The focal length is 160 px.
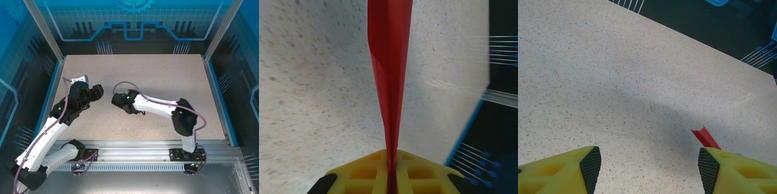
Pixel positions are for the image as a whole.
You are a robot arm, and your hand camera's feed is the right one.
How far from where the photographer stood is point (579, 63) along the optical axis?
38.8 cm

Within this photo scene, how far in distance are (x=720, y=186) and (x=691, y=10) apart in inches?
23.13

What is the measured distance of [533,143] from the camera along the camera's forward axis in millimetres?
285

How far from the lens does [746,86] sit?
2.114 feet

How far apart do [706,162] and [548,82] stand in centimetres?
36.2

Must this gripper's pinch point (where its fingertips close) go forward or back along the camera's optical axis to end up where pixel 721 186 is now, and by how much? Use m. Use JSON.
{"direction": "back", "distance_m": 0.024}

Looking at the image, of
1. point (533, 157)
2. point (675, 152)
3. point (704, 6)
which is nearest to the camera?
point (533, 157)

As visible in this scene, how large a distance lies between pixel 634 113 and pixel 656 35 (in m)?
0.305

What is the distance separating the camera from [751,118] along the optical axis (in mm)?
567

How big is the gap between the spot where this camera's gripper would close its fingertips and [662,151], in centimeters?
30.3

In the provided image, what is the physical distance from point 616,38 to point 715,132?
0.410m

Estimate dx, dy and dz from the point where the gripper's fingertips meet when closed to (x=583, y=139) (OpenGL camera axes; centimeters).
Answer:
(-13.2, -5.4, -22.8)

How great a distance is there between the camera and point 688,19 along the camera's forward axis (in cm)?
56.5

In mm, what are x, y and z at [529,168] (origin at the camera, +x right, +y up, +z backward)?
(-49, -30, -65)

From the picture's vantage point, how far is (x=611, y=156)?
1.080ft

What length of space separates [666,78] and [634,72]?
10.4cm

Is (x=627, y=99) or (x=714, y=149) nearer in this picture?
(x=714, y=149)

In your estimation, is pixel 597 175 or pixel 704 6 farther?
pixel 704 6

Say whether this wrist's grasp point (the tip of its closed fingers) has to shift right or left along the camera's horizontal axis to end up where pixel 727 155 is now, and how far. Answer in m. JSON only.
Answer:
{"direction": "right", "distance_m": 0.038}

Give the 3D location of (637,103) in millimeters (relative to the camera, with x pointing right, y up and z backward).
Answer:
(-25, -17, -407)

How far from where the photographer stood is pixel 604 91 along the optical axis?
38.4cm

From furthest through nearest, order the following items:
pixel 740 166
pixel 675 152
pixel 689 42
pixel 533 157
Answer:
1. pixel 689 42
2. pixel 675 152
3. pixel 533 157
4. pixel 740 166

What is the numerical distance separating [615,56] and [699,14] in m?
0.338

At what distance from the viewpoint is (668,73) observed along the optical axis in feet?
1.625

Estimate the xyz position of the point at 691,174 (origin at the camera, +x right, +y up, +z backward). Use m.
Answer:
(0.109, -0.191, -0.384)

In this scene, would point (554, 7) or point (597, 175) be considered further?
point (554, 7)

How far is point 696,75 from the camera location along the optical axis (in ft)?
1.789
